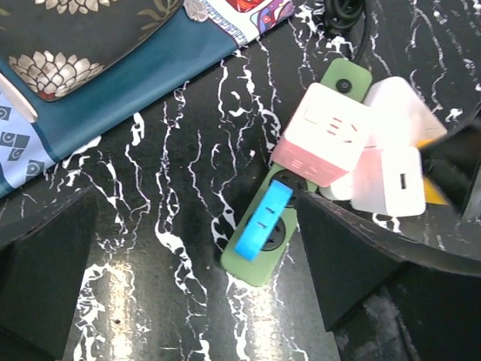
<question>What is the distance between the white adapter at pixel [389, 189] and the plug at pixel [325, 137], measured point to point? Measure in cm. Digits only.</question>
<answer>6.3</answer>
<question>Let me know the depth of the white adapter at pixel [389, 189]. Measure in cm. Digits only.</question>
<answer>26.1</answer>
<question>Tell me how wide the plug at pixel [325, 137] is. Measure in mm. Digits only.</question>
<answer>60</answer>
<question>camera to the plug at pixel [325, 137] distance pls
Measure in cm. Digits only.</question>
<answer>26.6</answer>
